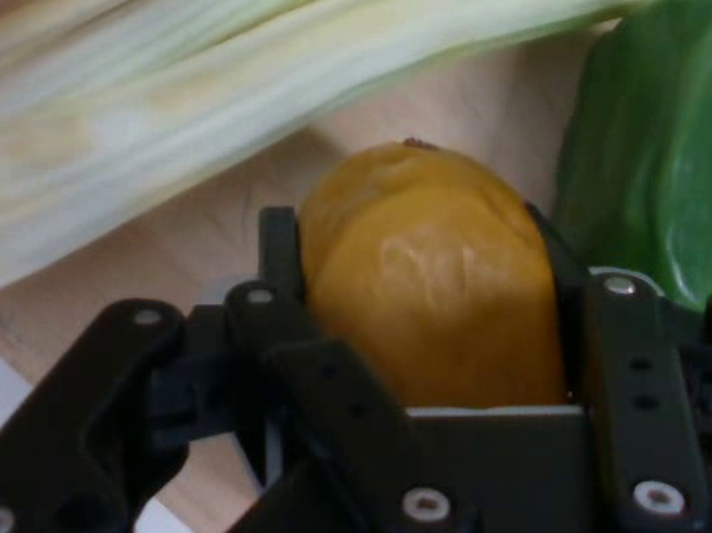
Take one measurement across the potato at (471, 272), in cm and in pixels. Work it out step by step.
Physical span ≈ 4.4 cm
Opposite edges: (304, 275), (573, 271)
Span in the image = √((573 - 304)² + (275 - 271)²) = 269 px
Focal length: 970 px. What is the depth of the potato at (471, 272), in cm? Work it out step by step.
Depth = focal length × physical span / span in the image = 970 × 4.4 / 269 = 15.9 cm
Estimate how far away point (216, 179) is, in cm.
24.8
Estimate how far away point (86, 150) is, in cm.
21.4
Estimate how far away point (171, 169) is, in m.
0.217
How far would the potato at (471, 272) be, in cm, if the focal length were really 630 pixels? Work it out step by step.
Depth = focal length × physical span / span in the image = 630 × 4.4 / 269 = 10.3 cm
